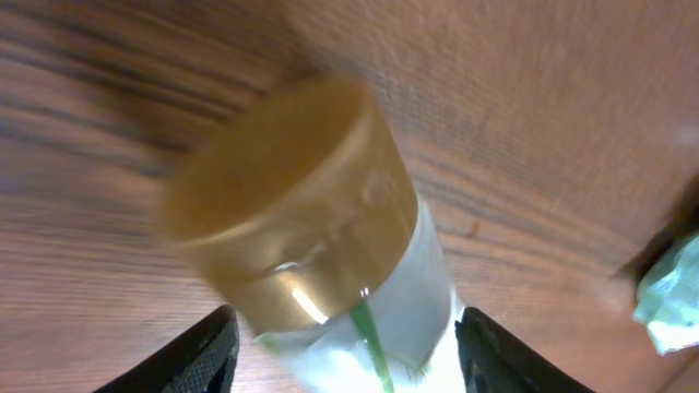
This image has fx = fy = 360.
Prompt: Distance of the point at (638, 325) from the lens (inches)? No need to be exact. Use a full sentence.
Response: Relative to the camera, the point at (638, 325) sits at a depth of 13 in.

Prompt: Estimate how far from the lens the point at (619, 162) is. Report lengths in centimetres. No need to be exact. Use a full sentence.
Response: The distance from the camera to the point at (619, 162) is 18 cm.

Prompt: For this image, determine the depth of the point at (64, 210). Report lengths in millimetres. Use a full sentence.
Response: The camera is separated from the point at (64, 210) by 80 mm.

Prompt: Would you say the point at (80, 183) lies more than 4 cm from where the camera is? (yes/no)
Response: yes

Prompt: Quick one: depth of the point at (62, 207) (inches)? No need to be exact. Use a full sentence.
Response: Seen from the camera, the point at (62, 207) lies at a depth of 3 in.

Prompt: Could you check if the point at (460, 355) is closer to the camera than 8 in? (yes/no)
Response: yes

